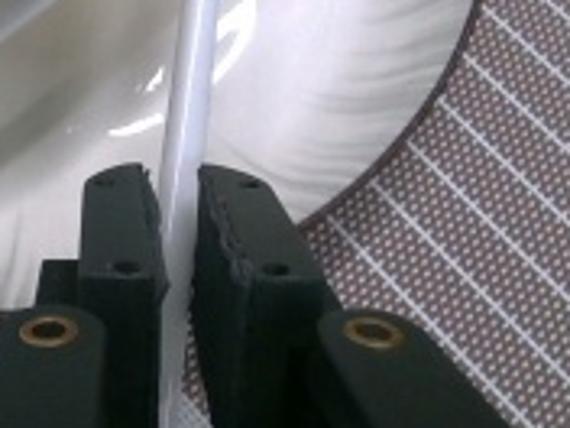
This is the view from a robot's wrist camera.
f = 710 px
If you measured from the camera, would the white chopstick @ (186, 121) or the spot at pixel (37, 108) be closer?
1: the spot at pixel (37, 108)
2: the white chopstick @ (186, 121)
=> 2
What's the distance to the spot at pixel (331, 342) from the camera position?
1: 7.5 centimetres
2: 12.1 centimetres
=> 1
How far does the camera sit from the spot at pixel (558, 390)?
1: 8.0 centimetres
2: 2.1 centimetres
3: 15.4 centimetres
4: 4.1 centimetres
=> 3
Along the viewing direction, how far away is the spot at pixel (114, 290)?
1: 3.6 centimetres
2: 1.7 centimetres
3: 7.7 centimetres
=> 3
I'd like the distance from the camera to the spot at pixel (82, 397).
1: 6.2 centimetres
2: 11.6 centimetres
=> 1
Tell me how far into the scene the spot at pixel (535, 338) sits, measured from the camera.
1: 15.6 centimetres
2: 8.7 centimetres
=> 1
